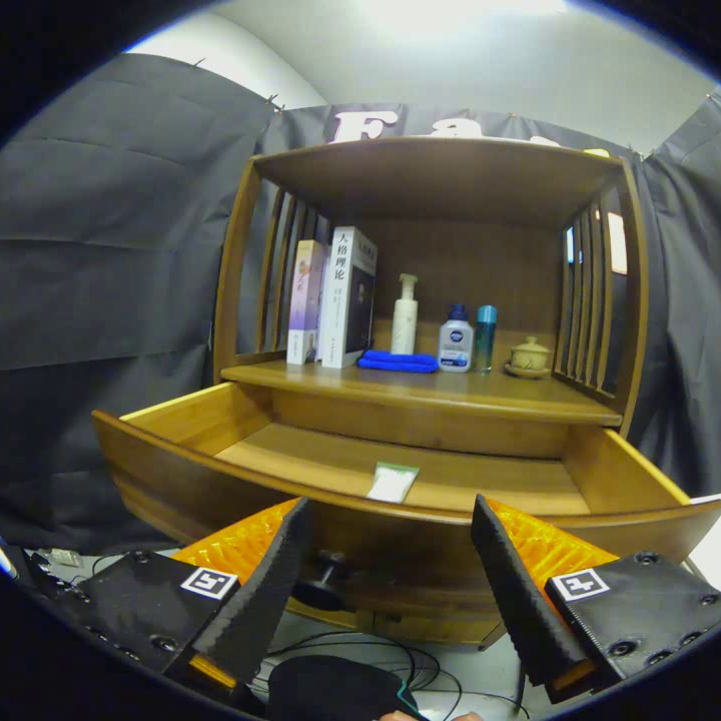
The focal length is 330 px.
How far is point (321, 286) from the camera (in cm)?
55.7
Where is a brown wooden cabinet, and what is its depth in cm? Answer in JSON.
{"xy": [434, 180], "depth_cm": 45.3}
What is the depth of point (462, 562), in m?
0.153
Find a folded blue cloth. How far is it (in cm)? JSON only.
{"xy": [399, 362], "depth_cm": 55.2}
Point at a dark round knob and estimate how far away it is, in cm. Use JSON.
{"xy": [325, 578], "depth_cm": 15.7}
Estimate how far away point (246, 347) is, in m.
0.963
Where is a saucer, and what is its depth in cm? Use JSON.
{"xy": [528, 373], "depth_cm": 56.9}
